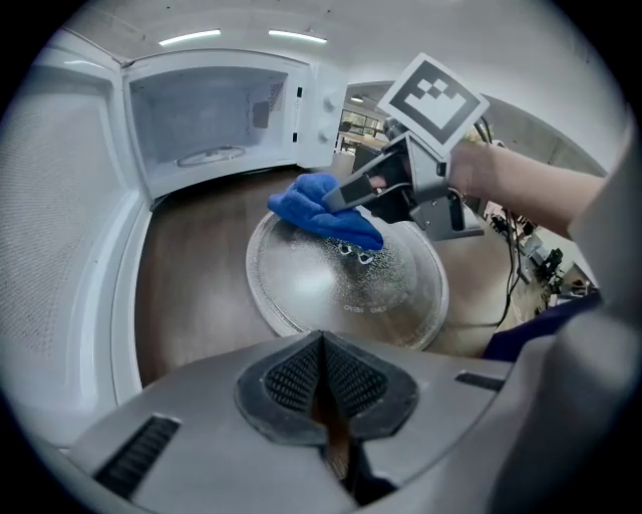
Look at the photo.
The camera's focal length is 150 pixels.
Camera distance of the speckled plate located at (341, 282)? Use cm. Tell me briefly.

Roughly 15.4 cm from the viewpoint.

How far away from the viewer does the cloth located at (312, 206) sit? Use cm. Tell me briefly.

Estimated at 17.1 cm.

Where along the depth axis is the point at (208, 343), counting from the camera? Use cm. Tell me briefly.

Roughly 9.6 cm from the viewpoint.

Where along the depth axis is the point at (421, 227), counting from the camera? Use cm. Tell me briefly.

Around 14.3 cm.

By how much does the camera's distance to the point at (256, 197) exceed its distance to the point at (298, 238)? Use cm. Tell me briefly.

Roughly 6.6 cm.

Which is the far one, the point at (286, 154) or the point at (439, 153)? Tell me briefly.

The point at (286, 154), by depth.

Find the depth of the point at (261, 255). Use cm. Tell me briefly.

It's roughly 15.9 cm from the lens.

